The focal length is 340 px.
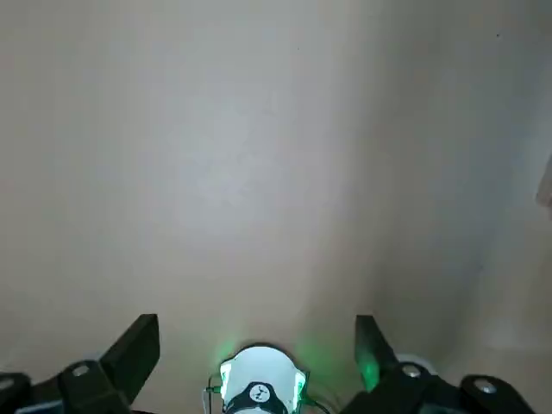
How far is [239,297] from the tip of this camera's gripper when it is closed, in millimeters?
547

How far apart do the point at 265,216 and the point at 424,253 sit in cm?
30.7

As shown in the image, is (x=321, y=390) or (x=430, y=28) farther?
(x=321, y=390)

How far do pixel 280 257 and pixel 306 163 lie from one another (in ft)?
0.620

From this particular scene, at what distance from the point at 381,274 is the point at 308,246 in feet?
0.507

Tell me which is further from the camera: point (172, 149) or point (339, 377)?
point (339, 377)

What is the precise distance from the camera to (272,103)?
1.817 feet

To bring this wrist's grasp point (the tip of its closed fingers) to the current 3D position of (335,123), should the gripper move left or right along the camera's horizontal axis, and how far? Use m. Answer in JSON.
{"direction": "right", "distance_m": 0.104}

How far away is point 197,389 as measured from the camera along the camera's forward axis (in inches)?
30.52

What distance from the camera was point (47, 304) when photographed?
72.1 centimetres

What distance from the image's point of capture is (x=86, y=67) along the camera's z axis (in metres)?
0.553

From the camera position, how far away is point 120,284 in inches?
27.22

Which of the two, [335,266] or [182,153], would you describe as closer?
[182,153]

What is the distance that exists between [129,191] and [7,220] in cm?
26.9

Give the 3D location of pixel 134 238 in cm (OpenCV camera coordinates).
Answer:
(-28.1, 5.2, 65.4)

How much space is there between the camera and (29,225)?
2.162 feet

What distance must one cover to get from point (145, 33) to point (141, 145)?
181 millimetres

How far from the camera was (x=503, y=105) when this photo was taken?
0.533 metres

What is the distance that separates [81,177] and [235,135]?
0.997ft

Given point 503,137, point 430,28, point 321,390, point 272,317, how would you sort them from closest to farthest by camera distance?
1. point 430,28
2. point 503,137
3. point 272,317
4. point 321,390

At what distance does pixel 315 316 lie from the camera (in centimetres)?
68.8

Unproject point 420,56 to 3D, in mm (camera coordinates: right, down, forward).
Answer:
(223, -242, 518)

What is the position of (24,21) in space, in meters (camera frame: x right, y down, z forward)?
(-0.406, -0.305, 0.535)

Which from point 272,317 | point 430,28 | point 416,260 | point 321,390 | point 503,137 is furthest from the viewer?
point 321,390

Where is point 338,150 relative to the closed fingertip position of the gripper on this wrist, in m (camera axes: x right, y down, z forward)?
(0.113, -0.156, 0.417)

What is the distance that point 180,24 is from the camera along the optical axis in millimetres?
523

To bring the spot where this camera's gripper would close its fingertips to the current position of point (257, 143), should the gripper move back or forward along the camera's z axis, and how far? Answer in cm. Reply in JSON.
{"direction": "forward", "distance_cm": 42.2}
